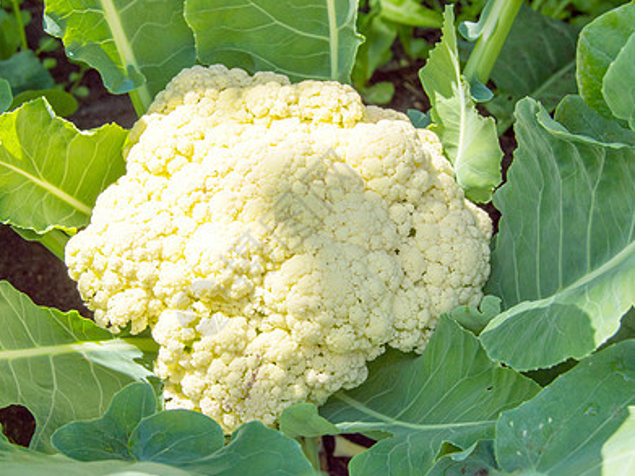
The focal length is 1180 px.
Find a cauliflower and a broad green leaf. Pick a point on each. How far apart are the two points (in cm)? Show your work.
Cauliflower: at (278, 241), depth ≈ 51.3 cm
Broad green leaf: at (460, 119), depth ≈ 55.4 cm
Offset in the image plane ≈ 10.3 cm
Depth offset = 55.4 − 51.3 = 4.1 cm
Straight-line distance = √(offset in the image plane² + depth offset²) = √(10.3² + 4.1²) = 11.1 cm
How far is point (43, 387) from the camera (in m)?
0.523
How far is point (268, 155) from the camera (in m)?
0.520
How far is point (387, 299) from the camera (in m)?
0.521
